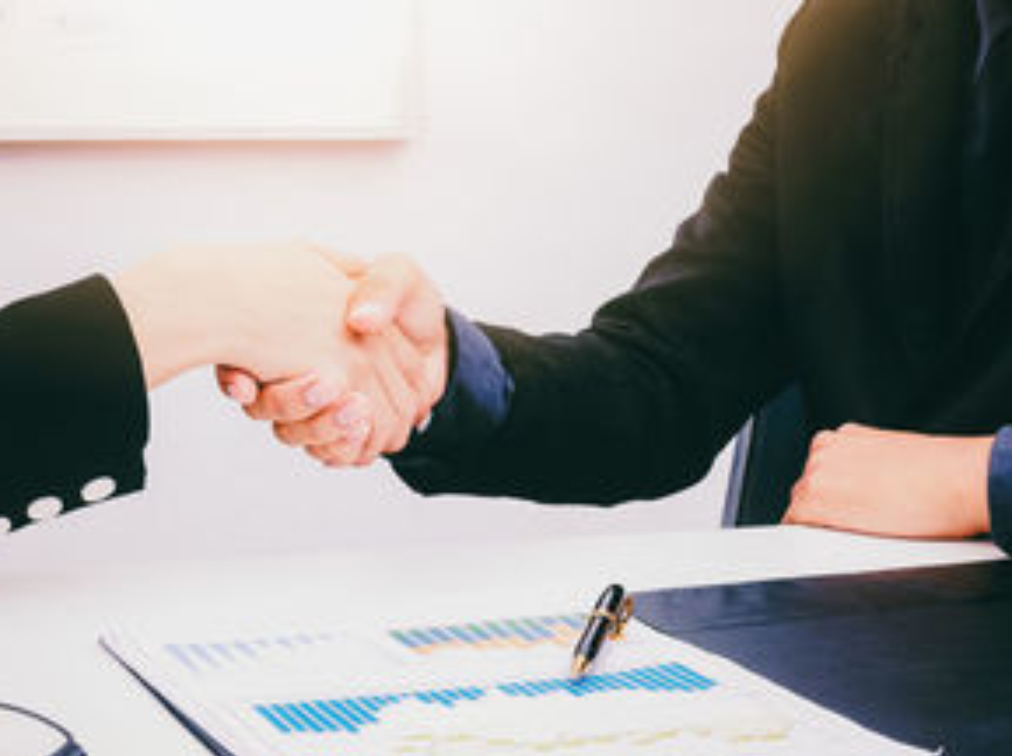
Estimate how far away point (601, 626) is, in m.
0.783
